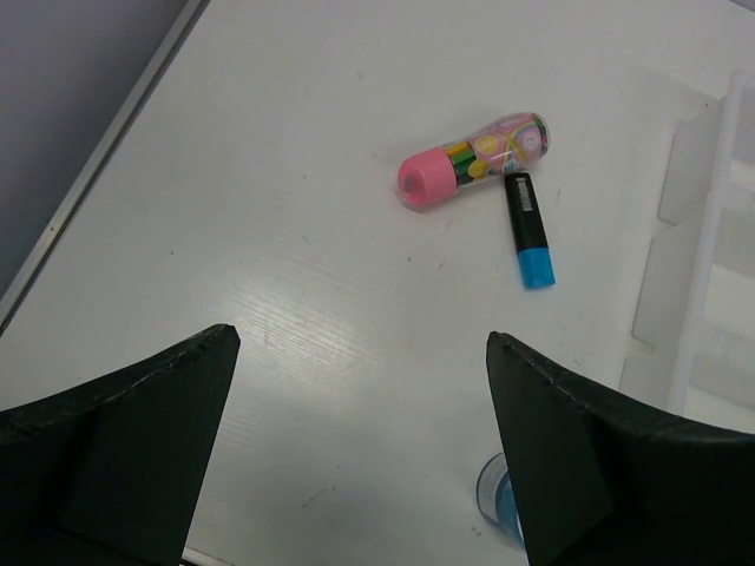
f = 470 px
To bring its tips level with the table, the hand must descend 8.8 inches.
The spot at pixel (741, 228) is 2.4 inches above the table.
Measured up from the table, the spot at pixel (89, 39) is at 0.8 inches.
